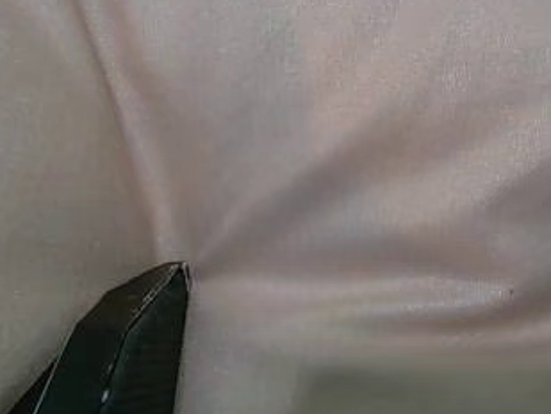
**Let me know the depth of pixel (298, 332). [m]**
The depth is 0.102 m.

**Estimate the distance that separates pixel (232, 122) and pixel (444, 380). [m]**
~0.047 m

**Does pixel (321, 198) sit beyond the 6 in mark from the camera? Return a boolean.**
false

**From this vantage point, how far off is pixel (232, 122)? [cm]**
Its depth is about 10.3 cm.

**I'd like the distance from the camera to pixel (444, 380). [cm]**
The depth is 10.0 cm.

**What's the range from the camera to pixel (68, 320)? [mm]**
Its depth is about 93 mm.

